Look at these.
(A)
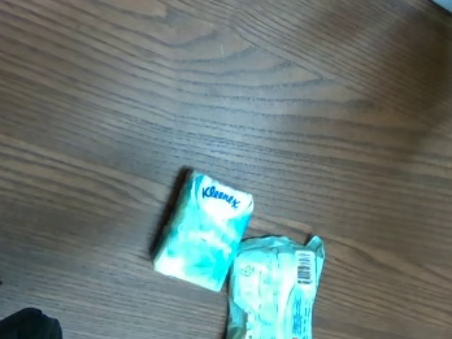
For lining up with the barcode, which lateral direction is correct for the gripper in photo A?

right

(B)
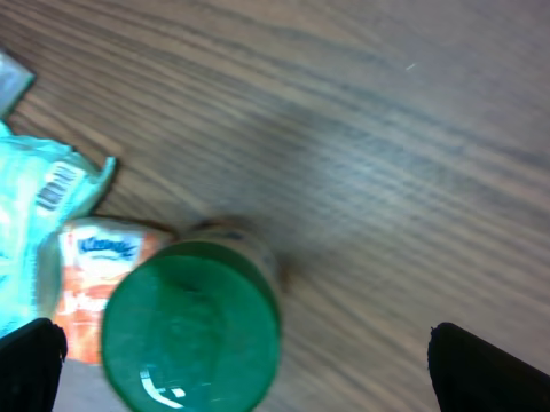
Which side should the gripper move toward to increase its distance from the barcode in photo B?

right

